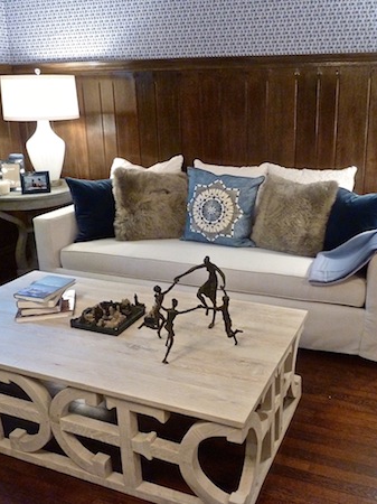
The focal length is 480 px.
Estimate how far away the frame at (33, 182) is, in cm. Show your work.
Opposite edges: (20, 183), (51, 183)
Real size ~ 22.2 cm
Size in the image = 51 - 20 = 31 px
Depth = focal length * real size / size in the image = 480 * 22.2 / 31 = 343.7 cm
